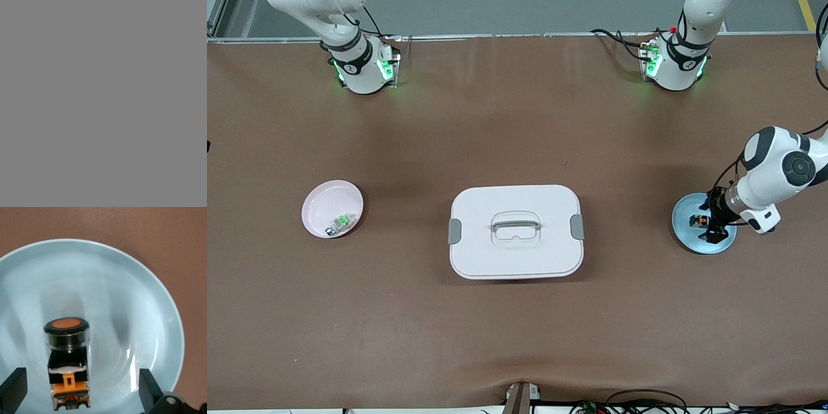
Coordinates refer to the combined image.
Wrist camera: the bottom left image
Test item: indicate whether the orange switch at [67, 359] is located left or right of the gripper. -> left
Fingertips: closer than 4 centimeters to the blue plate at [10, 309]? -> nope
